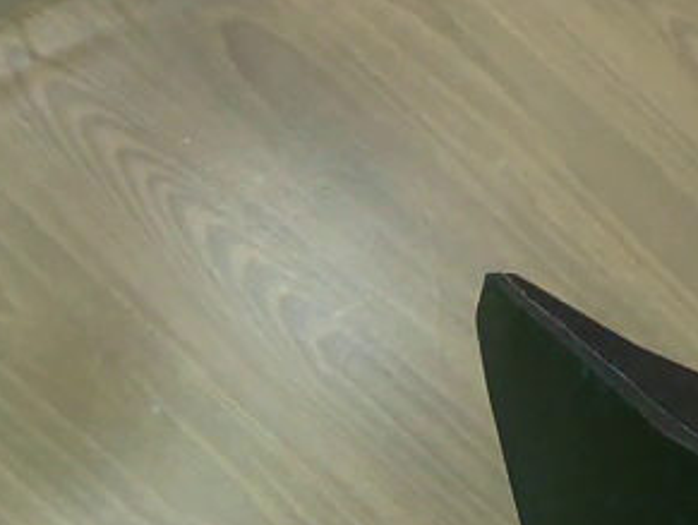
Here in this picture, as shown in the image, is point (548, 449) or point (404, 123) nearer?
point (548, 449)

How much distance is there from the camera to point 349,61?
1.312 feet

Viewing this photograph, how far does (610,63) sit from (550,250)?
9.0 centimetres

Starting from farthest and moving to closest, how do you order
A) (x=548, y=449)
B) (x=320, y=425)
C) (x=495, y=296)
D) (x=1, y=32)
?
(x=320, y=425), (x=1, y=32), (x=495, y=296), (x=548, y=449)

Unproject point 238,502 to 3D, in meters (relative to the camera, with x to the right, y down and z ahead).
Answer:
(-0.045, 0.096, 0.387)

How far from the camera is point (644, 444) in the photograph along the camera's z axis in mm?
92

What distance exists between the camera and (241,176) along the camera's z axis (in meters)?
0.387

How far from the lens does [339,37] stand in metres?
0.399

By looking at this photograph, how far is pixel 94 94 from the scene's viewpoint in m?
0.371

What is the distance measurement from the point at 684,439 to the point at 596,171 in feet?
1.173

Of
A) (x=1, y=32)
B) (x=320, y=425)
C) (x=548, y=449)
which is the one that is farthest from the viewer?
(x=320, y=425)

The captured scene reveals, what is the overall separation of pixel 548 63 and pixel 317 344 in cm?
16.1

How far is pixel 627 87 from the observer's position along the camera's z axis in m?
0.434

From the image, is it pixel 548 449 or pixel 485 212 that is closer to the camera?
pixel 548 449

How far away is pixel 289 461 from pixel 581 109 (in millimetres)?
200

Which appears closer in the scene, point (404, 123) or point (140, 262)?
point (140, 262)

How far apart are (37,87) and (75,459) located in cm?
14.9

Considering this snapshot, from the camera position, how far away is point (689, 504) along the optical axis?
3.33 inches

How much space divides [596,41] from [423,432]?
190mm

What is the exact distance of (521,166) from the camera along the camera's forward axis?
1.379 feet

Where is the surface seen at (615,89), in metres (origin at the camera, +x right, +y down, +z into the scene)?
(0.119, -0.078, 0.432)

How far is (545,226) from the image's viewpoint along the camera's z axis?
423 millimetres

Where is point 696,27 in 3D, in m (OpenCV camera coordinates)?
(0.159, -0.109, 0.443)
